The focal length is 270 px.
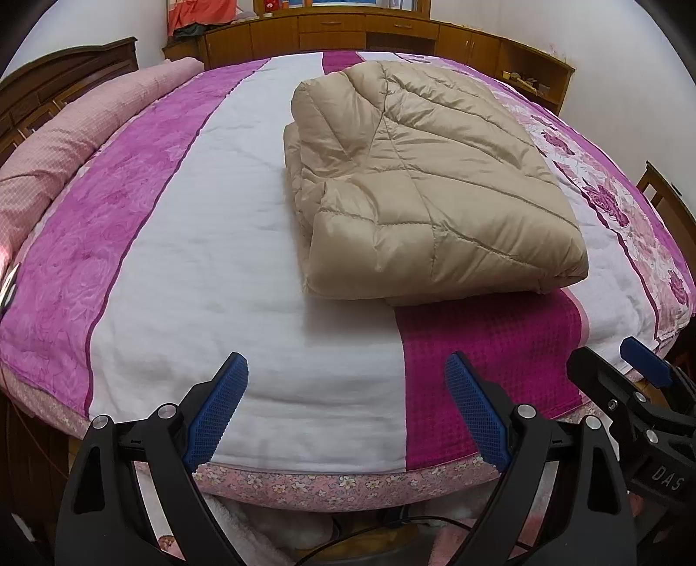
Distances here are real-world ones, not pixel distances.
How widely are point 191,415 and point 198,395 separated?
0.035 feet

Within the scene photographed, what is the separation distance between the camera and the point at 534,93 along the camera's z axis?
1.24 metres

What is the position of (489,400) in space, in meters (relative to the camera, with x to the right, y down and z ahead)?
(0.048, 0.039, 0.075)

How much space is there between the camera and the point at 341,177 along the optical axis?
0.18 meters

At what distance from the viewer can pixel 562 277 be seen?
0.16 m

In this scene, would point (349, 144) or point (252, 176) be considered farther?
point (252, 176)

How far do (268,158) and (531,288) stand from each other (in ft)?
1.17

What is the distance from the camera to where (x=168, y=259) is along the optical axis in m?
0.23

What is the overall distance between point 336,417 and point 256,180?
0.931 feet

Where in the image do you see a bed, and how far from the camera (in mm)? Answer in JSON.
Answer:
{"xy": [244, 279], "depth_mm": 219}

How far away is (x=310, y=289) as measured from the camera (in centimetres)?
16.0

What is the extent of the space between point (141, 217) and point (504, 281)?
41.2 centimetres

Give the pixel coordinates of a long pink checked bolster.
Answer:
[65, 143]

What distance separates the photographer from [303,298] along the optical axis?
206 millimetres

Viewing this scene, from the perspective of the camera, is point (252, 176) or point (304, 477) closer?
point (304, 477)

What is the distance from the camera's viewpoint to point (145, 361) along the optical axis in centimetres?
17.4

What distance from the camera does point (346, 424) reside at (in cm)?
16.7

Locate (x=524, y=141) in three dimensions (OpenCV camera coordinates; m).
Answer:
(0.171, -0.137, 0.187)

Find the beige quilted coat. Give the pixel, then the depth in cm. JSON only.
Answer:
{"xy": [417, 183], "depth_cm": 16.0}

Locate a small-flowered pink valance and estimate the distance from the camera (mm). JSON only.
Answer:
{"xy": [329, 484], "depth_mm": 156}

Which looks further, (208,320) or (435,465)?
(208,320)
